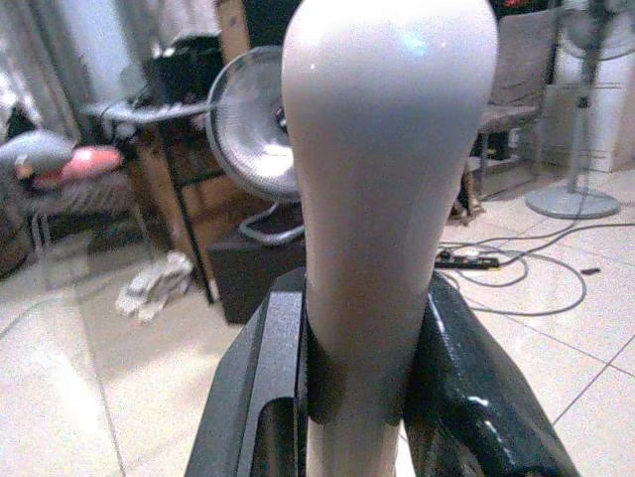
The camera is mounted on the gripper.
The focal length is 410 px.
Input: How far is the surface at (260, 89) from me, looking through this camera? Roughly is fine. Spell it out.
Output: one hundred six centimetres
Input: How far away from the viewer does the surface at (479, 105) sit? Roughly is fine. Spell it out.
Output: six centimetres
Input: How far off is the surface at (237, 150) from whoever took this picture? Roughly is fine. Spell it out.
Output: one hundred five centimetres
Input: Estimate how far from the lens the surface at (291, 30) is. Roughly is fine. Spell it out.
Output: six centimetres
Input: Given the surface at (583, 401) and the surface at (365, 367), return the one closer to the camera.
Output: the surface at (365, 367)
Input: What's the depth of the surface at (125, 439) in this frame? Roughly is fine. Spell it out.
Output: ninety-four centimetres
